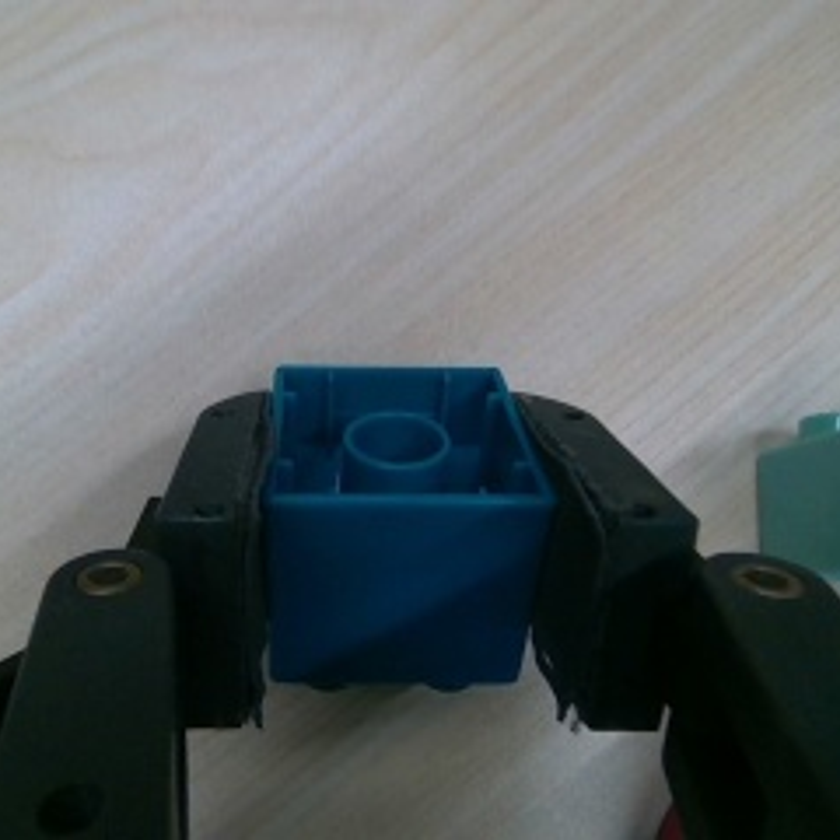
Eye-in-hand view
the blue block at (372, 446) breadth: 1.2 in
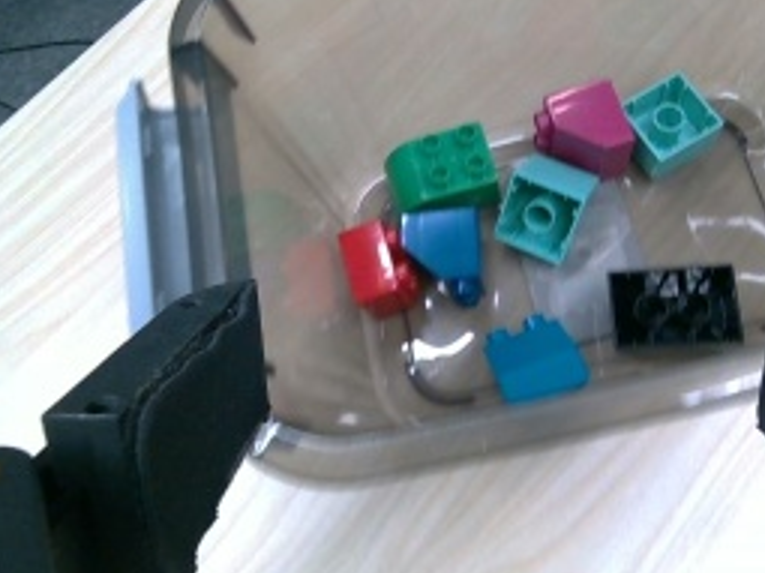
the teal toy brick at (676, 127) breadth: 1.4 in
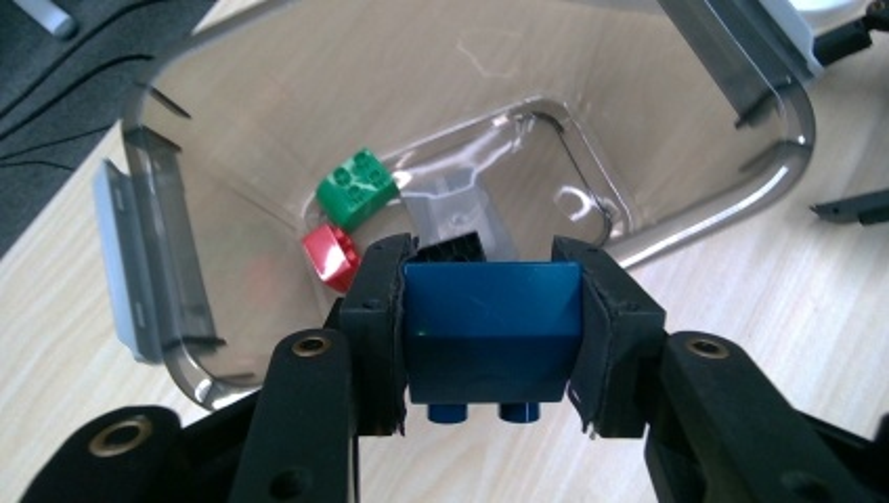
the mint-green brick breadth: 1.8 in
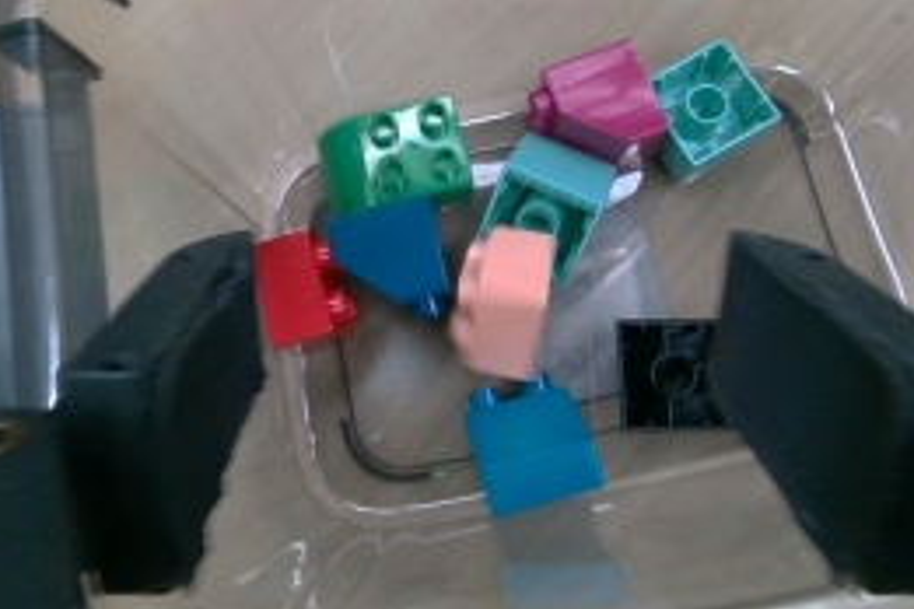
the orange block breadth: 1.0 in
